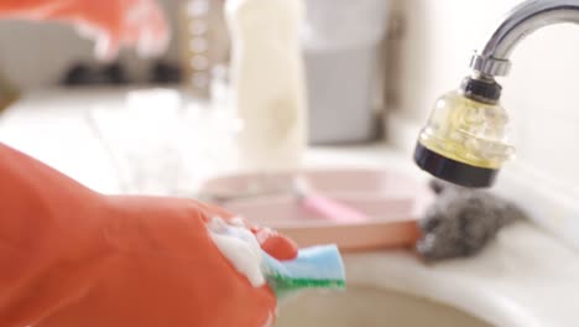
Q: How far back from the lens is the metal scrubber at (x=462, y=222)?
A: 99.4 centimetres.
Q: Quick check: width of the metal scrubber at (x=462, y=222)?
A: 9.7 centimetres.
